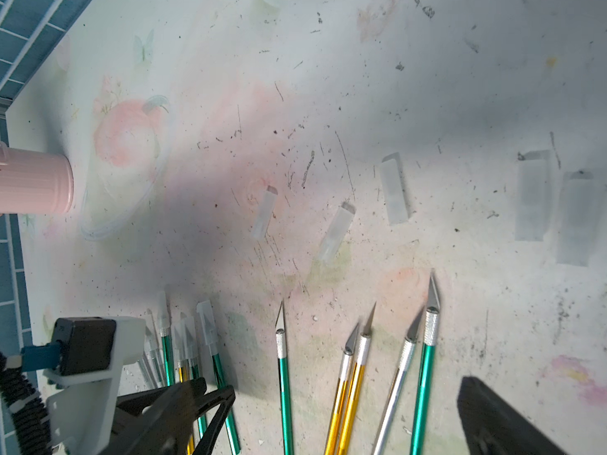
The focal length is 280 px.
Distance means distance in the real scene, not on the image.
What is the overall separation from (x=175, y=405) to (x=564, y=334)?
0.621 ft

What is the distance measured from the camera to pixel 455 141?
0.555 feet

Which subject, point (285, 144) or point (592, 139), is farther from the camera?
point (285, 144)

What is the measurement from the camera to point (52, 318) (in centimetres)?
54.3

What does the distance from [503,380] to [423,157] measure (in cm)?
13.5

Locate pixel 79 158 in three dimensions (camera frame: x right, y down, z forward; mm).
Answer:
(-341, -98, 449)

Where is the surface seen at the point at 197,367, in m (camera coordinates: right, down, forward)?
(-0.116, 0.145, 0.315)

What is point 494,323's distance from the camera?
0.161 m

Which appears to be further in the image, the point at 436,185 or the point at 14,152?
the point at 14,152

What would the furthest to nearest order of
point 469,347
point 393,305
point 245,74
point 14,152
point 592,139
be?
1. point 14,152
2. point 245,74
3. point 393,305
4. point 469,347
5. point 592,139

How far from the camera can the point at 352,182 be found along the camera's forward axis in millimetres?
207

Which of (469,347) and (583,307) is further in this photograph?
(469,347)

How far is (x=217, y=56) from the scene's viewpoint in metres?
0.279

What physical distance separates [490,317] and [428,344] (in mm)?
40

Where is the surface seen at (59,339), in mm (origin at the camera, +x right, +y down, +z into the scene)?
(-155, 67, 185)

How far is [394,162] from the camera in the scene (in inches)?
7.30

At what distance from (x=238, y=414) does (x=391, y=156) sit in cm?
27.1

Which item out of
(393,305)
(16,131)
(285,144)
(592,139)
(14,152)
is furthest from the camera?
(16,131)

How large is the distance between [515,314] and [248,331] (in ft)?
0.708

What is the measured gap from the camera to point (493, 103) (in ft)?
0.518

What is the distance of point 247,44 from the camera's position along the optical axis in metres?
0.258

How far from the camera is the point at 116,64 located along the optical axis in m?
0.380

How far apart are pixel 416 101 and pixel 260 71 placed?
142 mm
